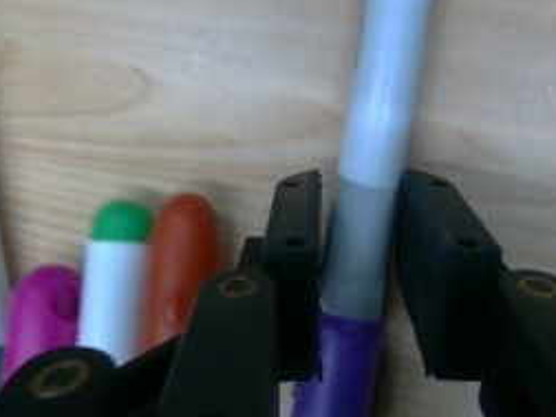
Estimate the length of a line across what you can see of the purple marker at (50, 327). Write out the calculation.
Physical size ≈ 1.5 cm
Edges: (9, 322), (77, 331)
Apparent size = √((77 − 9)² + (331 − 322)²) = 69 px
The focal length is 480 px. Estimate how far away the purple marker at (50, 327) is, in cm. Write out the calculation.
Distance from the camera = focal length × physical size / apparent size = 480 × 1.5 / 69 = 10.4 cm
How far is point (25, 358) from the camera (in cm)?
10.5
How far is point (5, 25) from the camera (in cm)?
13.3
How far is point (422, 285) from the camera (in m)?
0.08
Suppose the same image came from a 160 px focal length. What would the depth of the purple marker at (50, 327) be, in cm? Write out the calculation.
Distance from the camera = focal length × physical size / apparent size = 160 × 1.5 / 69 = 3.5 cm
